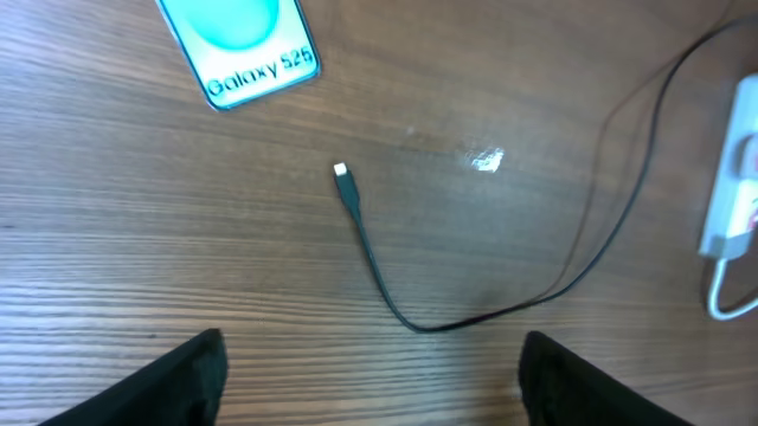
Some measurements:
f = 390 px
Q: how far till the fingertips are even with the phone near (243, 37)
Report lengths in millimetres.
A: 170 millimetres.
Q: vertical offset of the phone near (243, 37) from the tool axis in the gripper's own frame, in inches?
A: Up: 2.6 inches.
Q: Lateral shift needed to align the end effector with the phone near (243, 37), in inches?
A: Left: 3.0 inches.
